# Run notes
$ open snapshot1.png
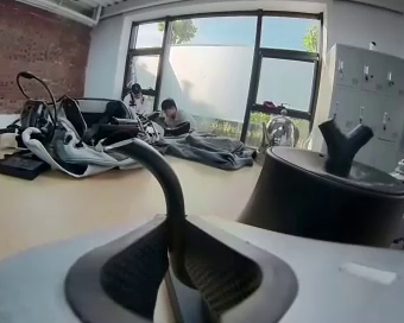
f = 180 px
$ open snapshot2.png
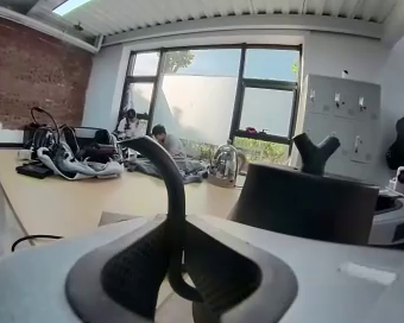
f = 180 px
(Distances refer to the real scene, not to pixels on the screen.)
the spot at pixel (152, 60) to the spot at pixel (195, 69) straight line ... 1.03 m
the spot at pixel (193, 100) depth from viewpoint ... 3.07 m
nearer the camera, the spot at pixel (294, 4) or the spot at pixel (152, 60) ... The spot at pixel (294, 4)
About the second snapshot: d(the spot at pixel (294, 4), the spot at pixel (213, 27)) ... 1.25 m
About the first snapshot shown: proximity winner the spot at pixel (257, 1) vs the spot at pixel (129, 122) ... The spot at pixel (129, 122)
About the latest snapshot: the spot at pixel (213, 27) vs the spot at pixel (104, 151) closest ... The spot at pixel (104, 151)
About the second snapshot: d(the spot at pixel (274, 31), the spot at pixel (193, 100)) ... 1.75 m
